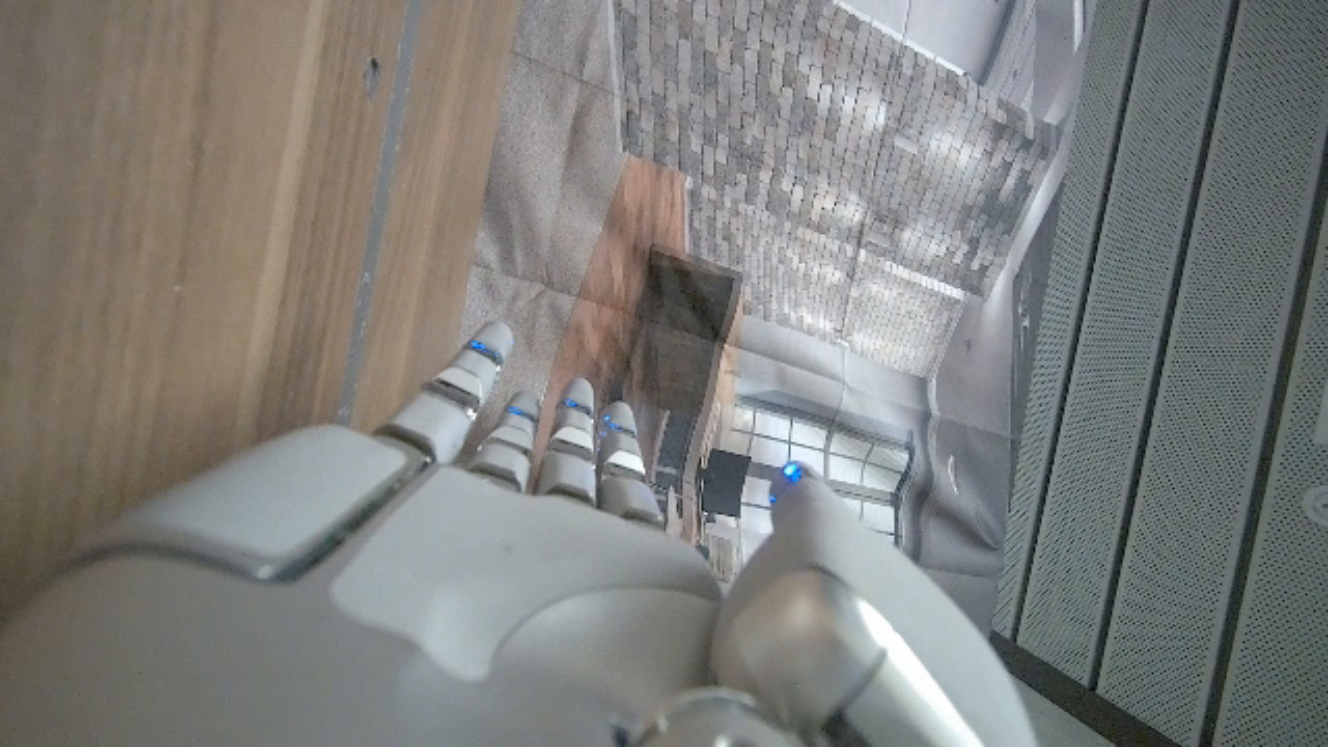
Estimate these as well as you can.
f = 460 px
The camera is 94 millimetres above the table.
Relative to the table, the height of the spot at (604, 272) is 139 millimetres.
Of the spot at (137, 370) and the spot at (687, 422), the spot at (137, 370) is lower.
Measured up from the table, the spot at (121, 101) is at 0 millimetres.
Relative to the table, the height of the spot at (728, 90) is 250 millimetres.
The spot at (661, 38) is 155 millimetres above the table.
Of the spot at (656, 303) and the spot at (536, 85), the spot at (536, 85) is lower.
